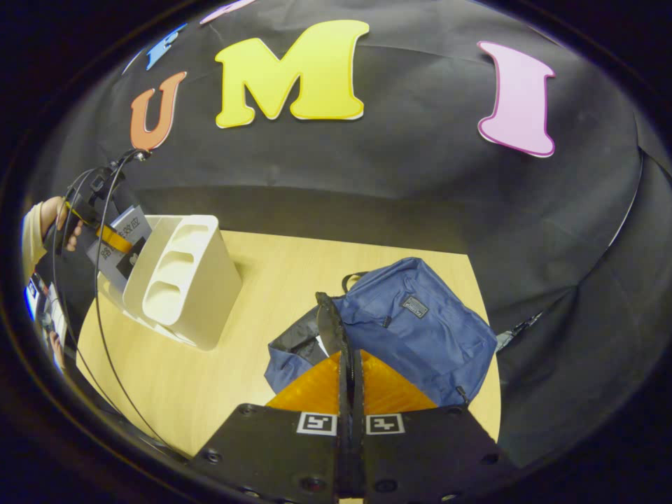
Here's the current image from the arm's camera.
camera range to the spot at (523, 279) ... 20.6 in.
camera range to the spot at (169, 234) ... 17.8 in.
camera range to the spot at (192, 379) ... 12.8 in.
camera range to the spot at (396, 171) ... 16.7 in.
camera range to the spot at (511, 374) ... 20.2 in.
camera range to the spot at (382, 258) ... 22.7 in.
